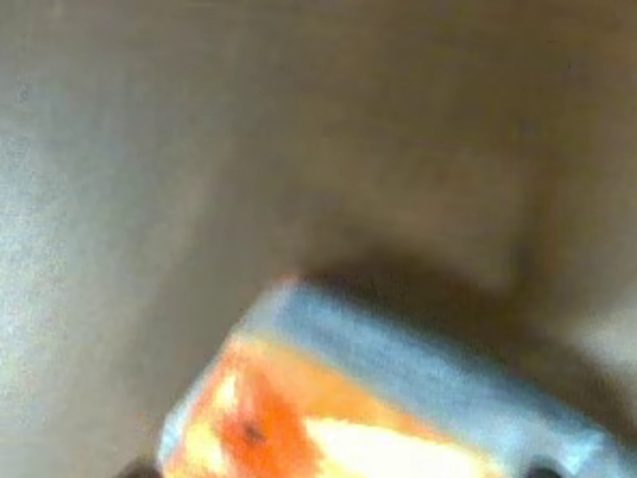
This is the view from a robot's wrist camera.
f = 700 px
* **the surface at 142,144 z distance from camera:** 11cm
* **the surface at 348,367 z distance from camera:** 10cm
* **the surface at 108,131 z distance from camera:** 11cm
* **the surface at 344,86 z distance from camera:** 10cm
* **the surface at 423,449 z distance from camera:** 9cm
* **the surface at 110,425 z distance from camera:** 13cm
